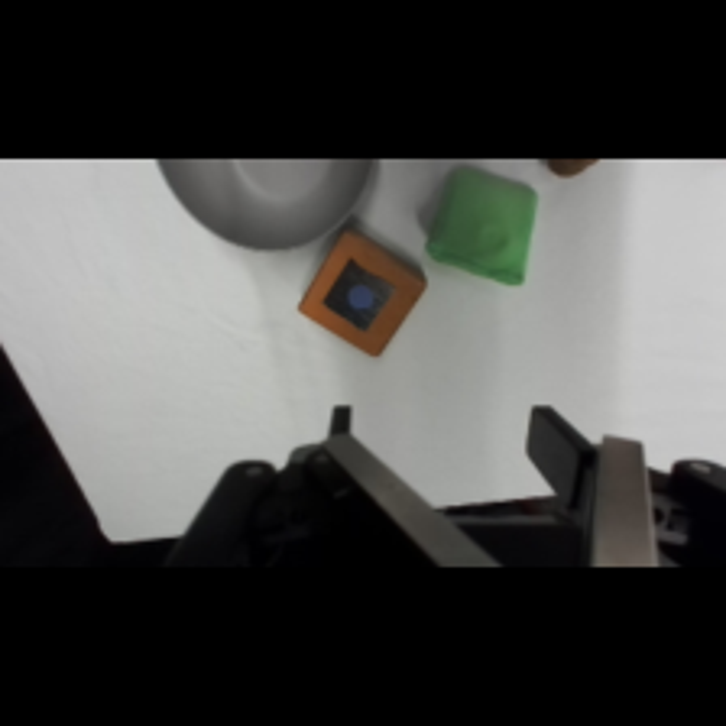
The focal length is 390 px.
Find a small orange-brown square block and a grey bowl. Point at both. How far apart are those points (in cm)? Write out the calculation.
Small orange-brown square block: at (361, 293), depth ≈ 36.3 cm
Grey bowl: at (247, 202), depth ≈ 36.4 cm
Gap in the image plane ≈ 13.5 cm
Depth gap = 36.4 − 36.3 = 0.1 cm
Straight-line distance = √(gap in the image plane² + depth gap²) = √(13.5² + 0.1²) = 13.5 cm
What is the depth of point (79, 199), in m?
0.38
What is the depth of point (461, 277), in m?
0.39
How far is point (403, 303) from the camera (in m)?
0.36
